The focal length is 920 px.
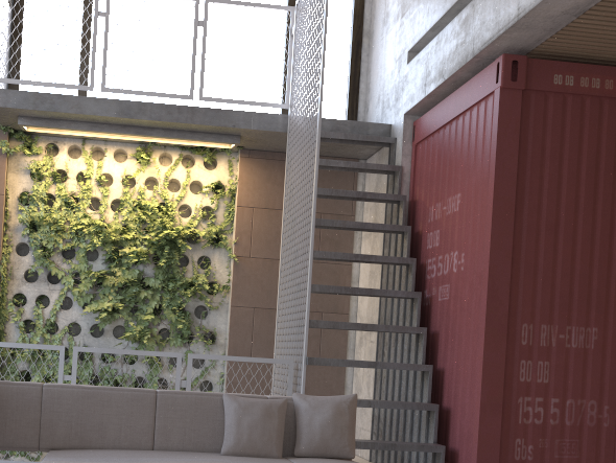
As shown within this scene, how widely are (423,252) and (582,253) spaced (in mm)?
1588

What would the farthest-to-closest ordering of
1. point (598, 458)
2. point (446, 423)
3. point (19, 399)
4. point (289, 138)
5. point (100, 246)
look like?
1. point (100, 246)
2. point (289, 138)
3. point (446, 423)
4. point (598, 458)
5. point (19, 399)

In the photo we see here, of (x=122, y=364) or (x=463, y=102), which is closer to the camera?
(x=463, y=102)

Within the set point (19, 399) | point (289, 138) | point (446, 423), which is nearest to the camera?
point (19, 399)

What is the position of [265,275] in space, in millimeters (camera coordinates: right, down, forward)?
(-425, 441, 9269)

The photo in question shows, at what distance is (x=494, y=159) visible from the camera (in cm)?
662

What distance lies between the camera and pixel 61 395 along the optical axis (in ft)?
15.7

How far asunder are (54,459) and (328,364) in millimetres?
3002

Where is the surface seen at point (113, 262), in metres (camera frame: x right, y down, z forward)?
(-1.96, 0.31, 9.13)

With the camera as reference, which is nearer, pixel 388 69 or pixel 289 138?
pixel 289 138

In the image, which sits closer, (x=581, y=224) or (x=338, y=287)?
(x=581, y=224)

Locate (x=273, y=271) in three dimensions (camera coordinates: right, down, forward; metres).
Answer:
(-0.35, 0.40, 9.29)

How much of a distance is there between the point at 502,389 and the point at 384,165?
2691mm

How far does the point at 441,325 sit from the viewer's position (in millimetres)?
7337

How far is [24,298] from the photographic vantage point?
9.11 meters

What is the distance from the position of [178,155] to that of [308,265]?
2833 millimetres

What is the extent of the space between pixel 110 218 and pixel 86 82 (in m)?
1.39

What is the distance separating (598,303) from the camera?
21.8 ft

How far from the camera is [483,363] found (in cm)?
640

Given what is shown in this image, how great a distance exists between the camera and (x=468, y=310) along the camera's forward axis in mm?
6821

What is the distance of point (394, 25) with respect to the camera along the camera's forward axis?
913 cm

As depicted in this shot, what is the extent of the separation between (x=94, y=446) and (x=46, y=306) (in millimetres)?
4630

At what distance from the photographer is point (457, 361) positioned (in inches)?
272
